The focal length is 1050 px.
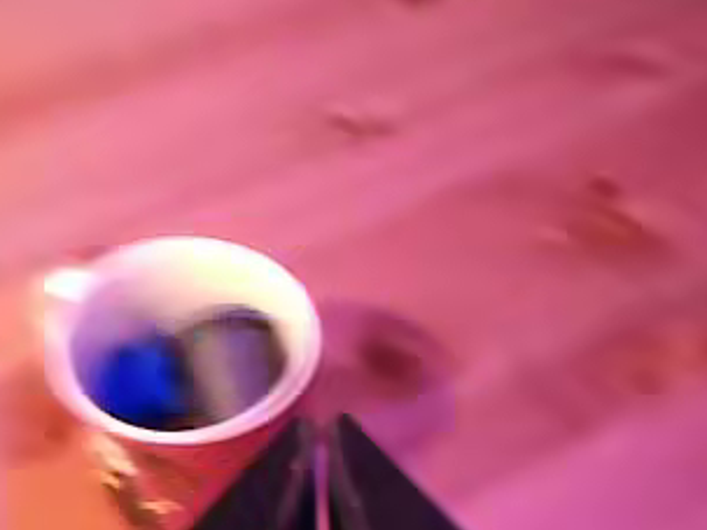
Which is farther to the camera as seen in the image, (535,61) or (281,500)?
(535,61)

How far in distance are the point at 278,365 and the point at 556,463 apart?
117 millimetres

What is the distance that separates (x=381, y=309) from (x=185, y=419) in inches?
4.86

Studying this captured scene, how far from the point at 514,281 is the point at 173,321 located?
162 millimetres

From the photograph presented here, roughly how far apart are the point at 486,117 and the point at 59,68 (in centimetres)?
22.8

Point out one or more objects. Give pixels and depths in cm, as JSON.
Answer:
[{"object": "dark grey-black capsule", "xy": [234, 353], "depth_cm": 35.8}, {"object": "blue capsule", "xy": [138, 379], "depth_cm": 34.8}]

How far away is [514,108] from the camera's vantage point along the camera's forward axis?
54.7 centimetres

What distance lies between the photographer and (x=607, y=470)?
0.399 m

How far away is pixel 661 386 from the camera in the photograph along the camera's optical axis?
427 mm

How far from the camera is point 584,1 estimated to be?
620mm

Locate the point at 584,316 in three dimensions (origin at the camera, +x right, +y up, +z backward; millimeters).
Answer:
(96, -21, -450)

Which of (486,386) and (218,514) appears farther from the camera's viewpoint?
(486,386)

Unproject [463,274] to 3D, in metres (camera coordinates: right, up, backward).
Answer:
(0.047, -0.004, -0.463)

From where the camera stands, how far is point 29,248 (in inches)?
18.15

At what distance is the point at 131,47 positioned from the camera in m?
0.571

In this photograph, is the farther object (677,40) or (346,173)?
(677,40)

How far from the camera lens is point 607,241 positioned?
1.583 feet

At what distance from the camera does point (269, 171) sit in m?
0.505
